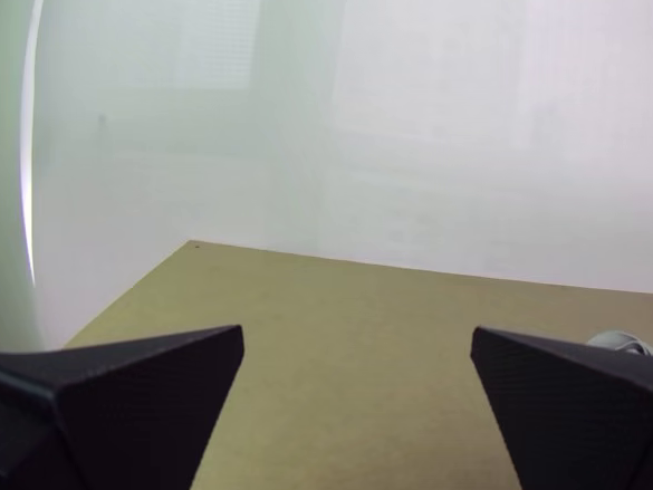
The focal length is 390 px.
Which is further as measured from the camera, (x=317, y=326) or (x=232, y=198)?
(x=232, y=198)

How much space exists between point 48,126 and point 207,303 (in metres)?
0.484

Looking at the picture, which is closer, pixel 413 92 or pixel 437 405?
pixel 437 405

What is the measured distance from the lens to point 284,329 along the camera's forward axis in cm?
38.3

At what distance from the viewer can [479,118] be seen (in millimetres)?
510

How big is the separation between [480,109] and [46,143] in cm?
74.3

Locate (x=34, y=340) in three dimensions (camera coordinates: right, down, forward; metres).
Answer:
(-0.696, 0.228, 0.697)

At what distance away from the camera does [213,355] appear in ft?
0.291

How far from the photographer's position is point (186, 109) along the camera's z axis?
1.729 feet

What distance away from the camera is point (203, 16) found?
48.0 centimetres

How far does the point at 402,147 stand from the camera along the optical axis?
530 mm

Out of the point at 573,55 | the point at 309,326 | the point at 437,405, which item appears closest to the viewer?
the point at 437,405

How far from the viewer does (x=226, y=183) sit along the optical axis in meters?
0.560

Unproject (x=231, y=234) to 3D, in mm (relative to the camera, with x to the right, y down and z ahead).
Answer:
(-146, -15, 585)

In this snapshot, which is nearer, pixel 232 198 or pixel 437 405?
pixel 437 405

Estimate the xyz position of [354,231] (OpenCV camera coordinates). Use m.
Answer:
(0.041, -0.020, 0.571)

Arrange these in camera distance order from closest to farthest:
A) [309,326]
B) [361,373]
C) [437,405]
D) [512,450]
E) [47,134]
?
1. [512,450]
2. [437,405]
3. [361,373]
4. [309,326]
5. [47,134]

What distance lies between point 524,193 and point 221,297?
45.9 centimetres

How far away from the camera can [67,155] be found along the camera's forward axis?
21.96 inches

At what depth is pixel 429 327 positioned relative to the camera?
41.3cm

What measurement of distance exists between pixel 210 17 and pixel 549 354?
59.0 cm

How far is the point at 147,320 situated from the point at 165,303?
0.140 feet

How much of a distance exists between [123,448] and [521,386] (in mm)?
83
